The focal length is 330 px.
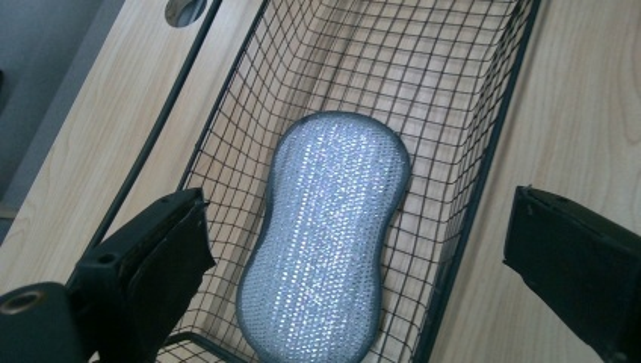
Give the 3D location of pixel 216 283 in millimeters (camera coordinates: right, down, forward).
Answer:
(-79, 77, 249)

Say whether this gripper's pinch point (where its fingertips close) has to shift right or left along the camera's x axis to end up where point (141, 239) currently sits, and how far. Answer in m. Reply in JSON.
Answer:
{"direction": "left", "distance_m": 0.045}

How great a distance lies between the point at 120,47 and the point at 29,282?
246 millimetres

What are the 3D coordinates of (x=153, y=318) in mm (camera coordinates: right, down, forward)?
(-34, 28, 66)

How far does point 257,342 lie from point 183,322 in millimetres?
75

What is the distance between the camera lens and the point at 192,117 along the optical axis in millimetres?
292

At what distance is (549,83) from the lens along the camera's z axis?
218mm

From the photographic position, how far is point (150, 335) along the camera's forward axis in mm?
65

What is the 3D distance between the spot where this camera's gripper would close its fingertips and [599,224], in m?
0.067

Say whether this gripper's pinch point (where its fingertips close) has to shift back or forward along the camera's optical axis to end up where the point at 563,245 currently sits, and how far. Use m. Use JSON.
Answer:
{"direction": "back", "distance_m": 0.038}

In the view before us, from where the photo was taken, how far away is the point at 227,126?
0.273m

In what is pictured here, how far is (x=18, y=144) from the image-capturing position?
1.294 metres

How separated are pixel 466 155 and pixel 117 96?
0.329 meters

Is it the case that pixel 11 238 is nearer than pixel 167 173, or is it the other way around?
pixel 167 173

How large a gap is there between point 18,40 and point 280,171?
6.216ft

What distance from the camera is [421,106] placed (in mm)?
237

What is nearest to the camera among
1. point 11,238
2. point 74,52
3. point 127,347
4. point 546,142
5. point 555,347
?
point 127,347

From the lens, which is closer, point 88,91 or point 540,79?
point 540,79

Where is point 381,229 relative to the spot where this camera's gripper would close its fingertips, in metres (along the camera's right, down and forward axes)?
(0.029, 0.023, 0.097)

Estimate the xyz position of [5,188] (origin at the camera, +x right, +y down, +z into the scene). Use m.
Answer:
(-1.216, 0.025, 1.257)

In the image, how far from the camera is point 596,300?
6.8cm

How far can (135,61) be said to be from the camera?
0.332 meters

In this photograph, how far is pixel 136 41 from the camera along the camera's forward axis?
1.112 ft

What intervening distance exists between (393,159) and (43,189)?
34.5 centimetres

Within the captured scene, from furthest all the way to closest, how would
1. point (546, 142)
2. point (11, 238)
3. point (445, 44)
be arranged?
point (11, 238) > point (445, 44) > point (546, 142)

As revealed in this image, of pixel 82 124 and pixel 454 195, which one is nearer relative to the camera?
pixel 454 195

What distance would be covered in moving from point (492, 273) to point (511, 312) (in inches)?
0.94
